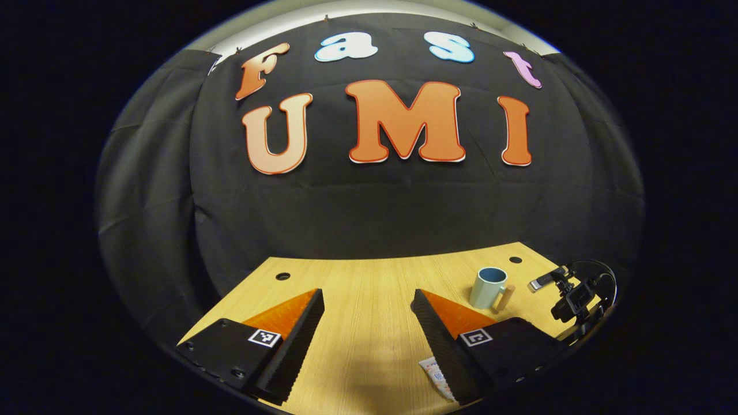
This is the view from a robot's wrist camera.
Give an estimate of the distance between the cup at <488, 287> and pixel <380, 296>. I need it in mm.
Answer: It's about 290 mm.
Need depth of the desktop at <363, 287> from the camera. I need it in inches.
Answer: That's 20 in.
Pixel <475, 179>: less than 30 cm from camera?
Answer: no
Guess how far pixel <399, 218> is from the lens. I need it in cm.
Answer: It's about 64 cm away.
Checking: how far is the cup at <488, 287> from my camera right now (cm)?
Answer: Its depth is about 32 cm.
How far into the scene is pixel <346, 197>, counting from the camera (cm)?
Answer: 63 cm.
